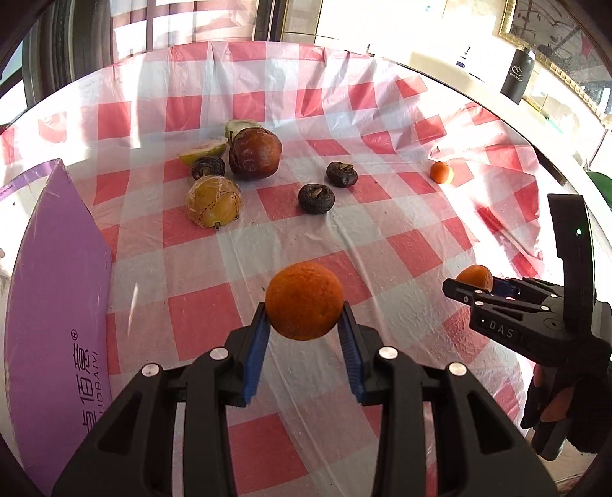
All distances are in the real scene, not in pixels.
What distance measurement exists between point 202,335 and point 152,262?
8.9 centimetres

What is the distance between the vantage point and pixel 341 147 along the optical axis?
1.207ft

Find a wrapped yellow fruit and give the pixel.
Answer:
(214, 202)

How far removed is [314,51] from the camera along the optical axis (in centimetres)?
28.9

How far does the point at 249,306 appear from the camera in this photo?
18.2 centimetres

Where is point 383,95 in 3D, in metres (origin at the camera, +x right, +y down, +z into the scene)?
(0.154, -0.308, 0.372)

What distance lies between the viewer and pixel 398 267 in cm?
23.0

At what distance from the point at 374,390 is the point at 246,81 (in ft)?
1.296

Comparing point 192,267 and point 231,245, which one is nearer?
point 192,267

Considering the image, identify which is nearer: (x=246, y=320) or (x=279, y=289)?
(x=279, y=289)

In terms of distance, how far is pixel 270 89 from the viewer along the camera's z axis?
314 millimetres

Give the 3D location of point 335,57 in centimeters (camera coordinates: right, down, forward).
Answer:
(5.4, -34.3, 31.0)

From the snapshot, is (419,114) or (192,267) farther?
(419,114)

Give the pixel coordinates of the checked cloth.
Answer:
(344, 237)

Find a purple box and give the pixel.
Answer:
(57, 306)

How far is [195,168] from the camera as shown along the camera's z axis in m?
0.238

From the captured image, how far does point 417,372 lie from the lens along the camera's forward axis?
6.5 cm

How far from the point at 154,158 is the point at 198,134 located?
0.078m

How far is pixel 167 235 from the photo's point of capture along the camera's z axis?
0.210m

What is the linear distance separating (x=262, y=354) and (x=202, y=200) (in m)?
0.173

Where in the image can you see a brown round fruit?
(255, 154)
